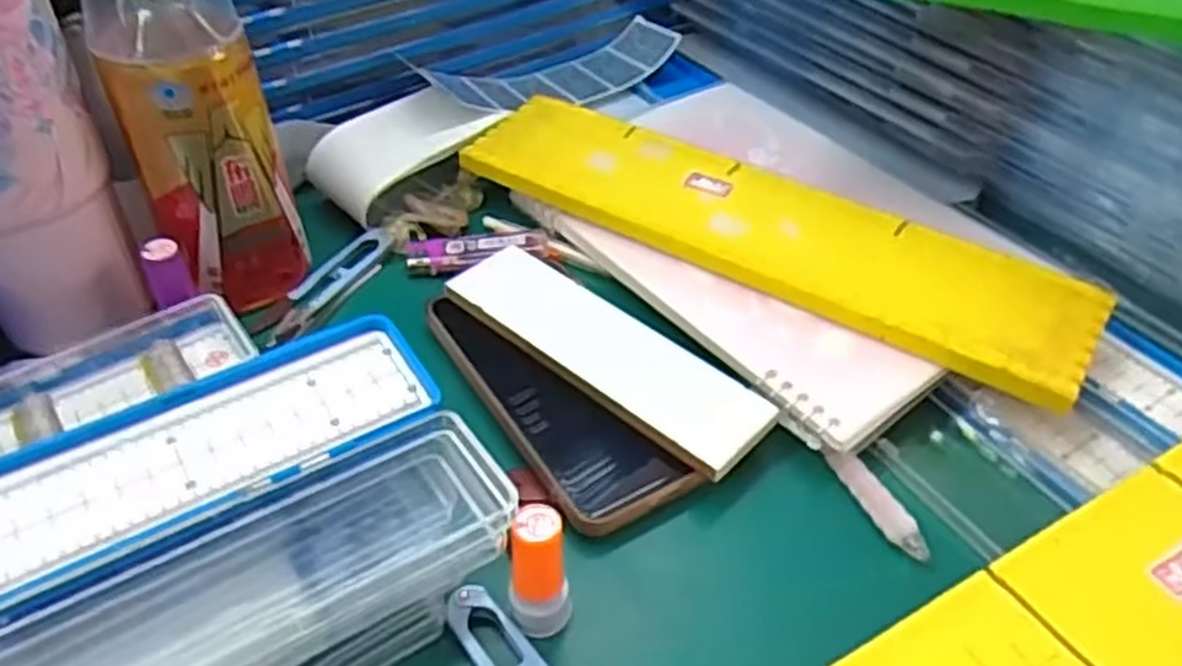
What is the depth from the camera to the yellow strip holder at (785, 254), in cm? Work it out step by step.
Opposite edges: (491, 126), (1091, 353)
True size across the line of sight ≈ 34.2 cm
Size in the image = √((1091 - 491)² + (353 - 126)²) = 642 px
Focal length ≈ 880 px
Depth = focal length × true size / size in the image = 880 × 34.2 / 642 = 46.9 cm
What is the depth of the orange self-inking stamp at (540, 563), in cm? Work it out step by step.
Opposite edges: (530, 504), (543, 638)
True size across the line of sight ≈ 5.0 cm
Size in the image = √((543 - 530)² + (638 - 504)²) = 135 px
Depth = focal length × true size / size in the image = 880 × 5.0 / 135 = 32.6 cm
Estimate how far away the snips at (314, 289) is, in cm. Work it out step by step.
Opposite edges: (260, 349), (390, 234)
True size across the line of sight ≈ 9.4 cm
Size in the image = √((390 - 260)² + (349 - 234)²) = 174 px
Depth = focal length × true size / size in the image = 880 × 9.4 / 174 = 47.5 cm
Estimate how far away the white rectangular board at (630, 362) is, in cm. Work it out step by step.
Opposite edges: (475, 265), (750, 447)
True size across the line of sight ≈ 15.8 cm
Size in the image = √((750 - 475)² + (447 - 265)²) = 330 px
Depth = focal length × true size / size in the image = 880 × 15.8 / 330 = 42.1 cm
